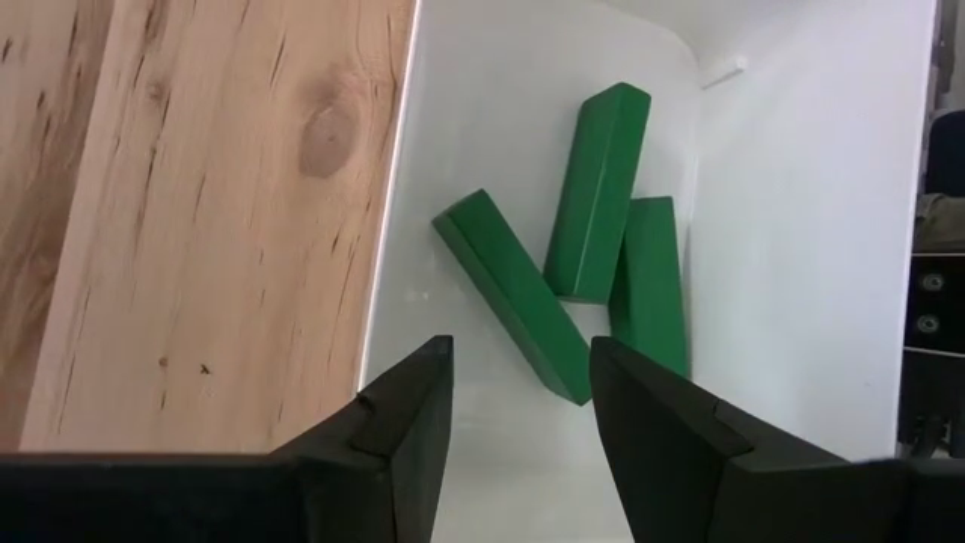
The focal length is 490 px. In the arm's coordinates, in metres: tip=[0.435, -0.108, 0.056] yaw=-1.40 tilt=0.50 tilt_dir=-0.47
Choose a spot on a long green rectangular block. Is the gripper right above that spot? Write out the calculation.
Long green rectangular block: at (471, 225)
Going straight down, the gripper lands at: (457, 339)
Error right in the image ≈ -0.001 m
Error up in the image ≈ 0.037 m
Image right, in the arm's axes = (cos(yaw), sin(yaw)) = (cos(-1.40), sin(-1.40)) = (0.170, -0.985)
Image up, in the arm's axes = (-sin(yaw), cos(yaw)) = (0.985, 0.170)
Move = error right × image right + error up × image up = -0.001 × (0.170, -0.985) + 0.037 × (0.985, 0.170) = (0.036, 0.007) m
New position = tip + move = (0.435, -0.108) + (0.036, 0.007) = (0.471, -0.101) m
Length of the move = √(0.036² + 0.007²) = 0.037 m
Lined up (within 0.02 m)? 0.037 ≥ 0.02, so no
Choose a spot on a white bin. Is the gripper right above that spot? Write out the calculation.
White bin: at (781, 150)
Going straight down, the gripper lands at: (457, 339)
Error right in the image ≈ 0.106 m
Error up in the image ≈ 0.065 m
Image right, in the arm's axes = (cos(yaw), sin(yaw)) = (cos(-1.40), sin(-1.40)) = (0.170, -0.985)
Image up, in the arm's axes = (-sin(yaw), cos(yaw)) = (0.985, 0.170)
Move = error right × image right + error up × image up = 0.106 × (0.170, -0.985) + 0.065 × (0.985, 0.170) = (0.082, -0.093) m
New position = tip + move = (0.435, -0.108) + (0.082, -0.093) = (0.517, -0.201) m
Length of the move = √(0.082² + (-0.093)²) = 0.124 m
Lined up (within 0.02 m)? 0.124 ≥ 0.02, so no
